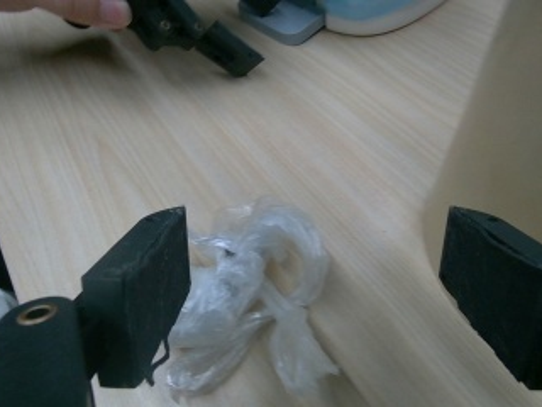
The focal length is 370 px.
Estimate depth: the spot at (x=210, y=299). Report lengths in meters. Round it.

Depth: 0.16 m.

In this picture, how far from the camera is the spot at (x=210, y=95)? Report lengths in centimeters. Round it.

Maybe 25 cm.

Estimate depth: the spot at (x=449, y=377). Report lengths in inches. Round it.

I'd estimate 6 in.

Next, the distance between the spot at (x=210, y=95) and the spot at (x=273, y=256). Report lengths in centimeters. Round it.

About 13 cm apart.

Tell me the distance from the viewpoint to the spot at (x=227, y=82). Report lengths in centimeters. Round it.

Looks like 26 cm.

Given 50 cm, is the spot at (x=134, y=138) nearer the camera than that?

yes

